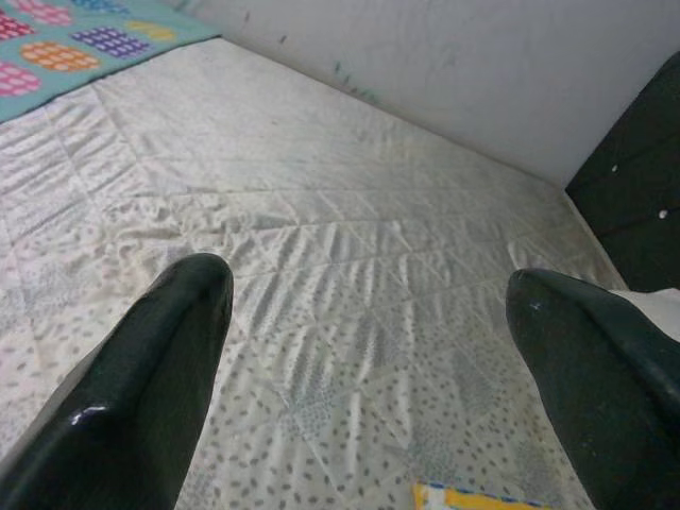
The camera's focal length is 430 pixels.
Compute the depth of the spot at (x=558, y=494) in camera coordinates.
1) 51.7 centimeters
2) 26.8 centimeters

1

Between the spot at (x=429, y=378) and the spot at (x=283, y=94), which is nearer the lens?
1) the spot at (x=429, y=378)
2) the spot at (x=283, y=94)

1

Give the range difference of the spot at (x=285, y=339) relative to the spot at (x=95, y=316).
1) 7.0 centimeters
2) 13.6 centimeters

1

For this image, determine the depth of the spot at (x=333, y=63).
1) 136.4 centimeters
2) 298.6 centimeters
3) 28.4 centimeters
4) 62.3 centimeters

1

